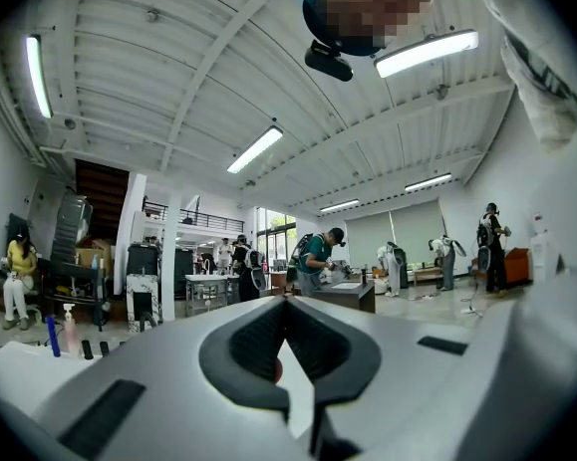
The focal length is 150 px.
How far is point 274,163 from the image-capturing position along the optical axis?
277.9cm

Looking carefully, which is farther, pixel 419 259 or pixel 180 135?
pixel 419 259

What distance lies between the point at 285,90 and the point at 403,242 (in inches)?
210.23

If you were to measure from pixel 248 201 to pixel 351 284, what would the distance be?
3.170 metres

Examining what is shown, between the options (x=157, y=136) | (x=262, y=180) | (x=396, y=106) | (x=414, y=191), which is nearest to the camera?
(x=396, y=106)

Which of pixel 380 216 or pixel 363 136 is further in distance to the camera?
pixel 380 216

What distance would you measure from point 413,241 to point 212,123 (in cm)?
606.4

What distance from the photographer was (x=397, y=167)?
9.582 ft

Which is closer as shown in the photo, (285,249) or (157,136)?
(157,136)

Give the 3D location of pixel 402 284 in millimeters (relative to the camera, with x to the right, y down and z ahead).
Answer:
(3310, 1603, 3730)

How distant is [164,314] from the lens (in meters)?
2.001

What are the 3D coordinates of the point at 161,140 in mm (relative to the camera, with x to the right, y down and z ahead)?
(-1823, -1279, 1547)

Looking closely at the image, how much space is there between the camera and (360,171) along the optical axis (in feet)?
10.272

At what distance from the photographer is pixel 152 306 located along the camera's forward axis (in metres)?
1.612

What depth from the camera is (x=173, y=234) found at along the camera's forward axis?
241.1 centimetres

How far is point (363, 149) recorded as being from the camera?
241.0 centimetres

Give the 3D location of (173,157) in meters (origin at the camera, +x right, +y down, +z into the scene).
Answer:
(-2.145, -1.348, 2.204)

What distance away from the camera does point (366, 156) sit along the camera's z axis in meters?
2.602

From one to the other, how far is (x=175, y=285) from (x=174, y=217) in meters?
1.348

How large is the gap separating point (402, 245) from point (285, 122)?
5.066m

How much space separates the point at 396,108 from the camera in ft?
4.685

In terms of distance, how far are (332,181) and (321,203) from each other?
110.6 centimetres

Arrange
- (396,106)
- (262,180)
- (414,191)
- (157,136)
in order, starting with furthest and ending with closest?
(414,191) > (262,180) > (157,136) > (396,106)
